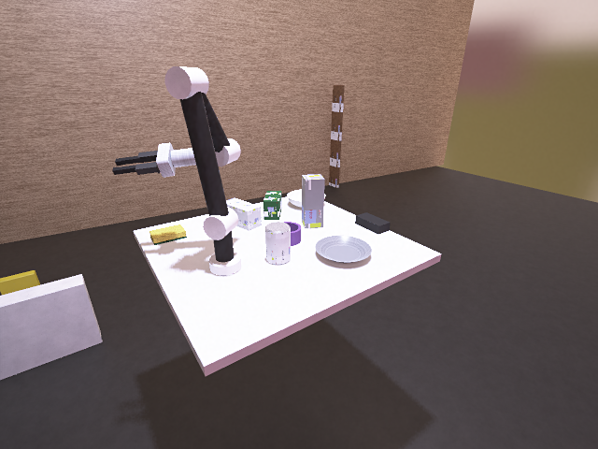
the spot at pixel (270,254) ↔ the sponge at (167,234) distance: 38 centimetres
the sponge at (167,234) z distance from camera: 107 centimetres
viewer distance to the box at (312,200): 114 centimetres
the plate at (343,249) camera distance: 103 centimetres
distance camera to the spot at pixel (270,254): 94 centimetres
the spot at pixel (292,208) vs the spot at pixel (316,198) nearer: The spot at pixel (316,198)
the spot at pixel (238,331) distance from viewpoint: 70 centimetres
viewer distance to the spot at pixel (189,150): 90 centimetres
